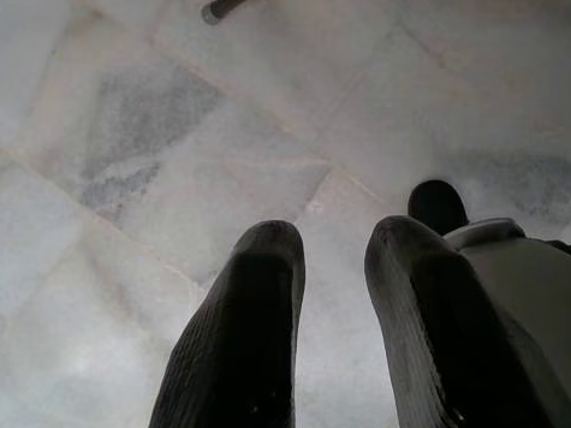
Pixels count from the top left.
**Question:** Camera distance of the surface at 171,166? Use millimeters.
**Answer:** 709 mm

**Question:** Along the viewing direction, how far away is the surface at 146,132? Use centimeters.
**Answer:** 71.3 cm

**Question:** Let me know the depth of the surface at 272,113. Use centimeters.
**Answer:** 67.2 cm

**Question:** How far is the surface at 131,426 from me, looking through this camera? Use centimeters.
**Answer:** 76.1 cm

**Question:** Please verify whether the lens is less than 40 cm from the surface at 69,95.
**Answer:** no

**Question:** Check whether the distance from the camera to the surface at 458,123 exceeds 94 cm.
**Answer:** no

